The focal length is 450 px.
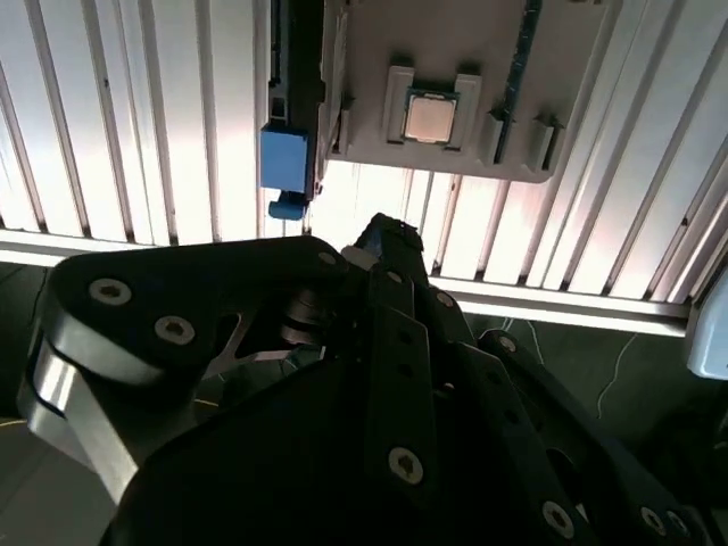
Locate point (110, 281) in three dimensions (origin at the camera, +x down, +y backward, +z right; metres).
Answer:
(0.002, -0.075, -0.042)

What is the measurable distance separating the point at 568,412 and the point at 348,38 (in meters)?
0.29

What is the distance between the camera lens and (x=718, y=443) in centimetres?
162.7

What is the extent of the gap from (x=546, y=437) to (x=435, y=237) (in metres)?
0.30

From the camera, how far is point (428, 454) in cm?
6.8

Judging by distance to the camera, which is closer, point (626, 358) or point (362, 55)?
point (362, 55)

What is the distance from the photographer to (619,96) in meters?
0.33

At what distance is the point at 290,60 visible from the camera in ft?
0.60

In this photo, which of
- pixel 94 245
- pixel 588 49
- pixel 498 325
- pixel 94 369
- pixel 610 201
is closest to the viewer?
pixel 94 369

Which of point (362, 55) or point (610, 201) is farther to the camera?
point (610, 201)

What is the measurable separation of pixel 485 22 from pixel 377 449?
0.32 meters

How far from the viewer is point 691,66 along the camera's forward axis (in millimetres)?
317

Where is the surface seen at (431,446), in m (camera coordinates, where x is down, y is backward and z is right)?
(0.027, -0.070, 0.011)

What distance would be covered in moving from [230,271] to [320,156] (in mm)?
135

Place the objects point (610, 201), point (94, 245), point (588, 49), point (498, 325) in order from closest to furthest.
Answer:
point (588, 49) < point (610, 201) < point (94, 245) < point (498, 325)

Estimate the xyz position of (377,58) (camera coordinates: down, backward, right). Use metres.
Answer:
(-0.149, -0.315, 0.011)

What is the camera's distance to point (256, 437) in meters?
0.07

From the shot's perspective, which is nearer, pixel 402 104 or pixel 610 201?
pixel 402 104

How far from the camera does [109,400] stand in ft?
0.22

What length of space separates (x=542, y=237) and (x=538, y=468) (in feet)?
1.14

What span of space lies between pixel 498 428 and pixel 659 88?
350 mm

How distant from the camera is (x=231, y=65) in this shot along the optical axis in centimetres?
33.0

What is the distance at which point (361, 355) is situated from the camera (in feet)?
0.30
